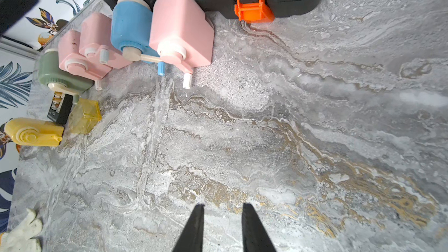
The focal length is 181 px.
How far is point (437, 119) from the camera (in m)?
0.150
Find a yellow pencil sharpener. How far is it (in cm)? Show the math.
Location: (35, 132)
Edge pixels: (31, 145), (35, 119)
Span in pixels = sqrt((35 - 31)**2 + (145 - 119)**2) = 26 px
True span ~ 5.9 cm
Depth = focal length * true span / span in pixels = 181 * 5.9 / 26 = 41.1 cm
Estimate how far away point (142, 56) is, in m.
0.277
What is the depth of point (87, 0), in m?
0.581
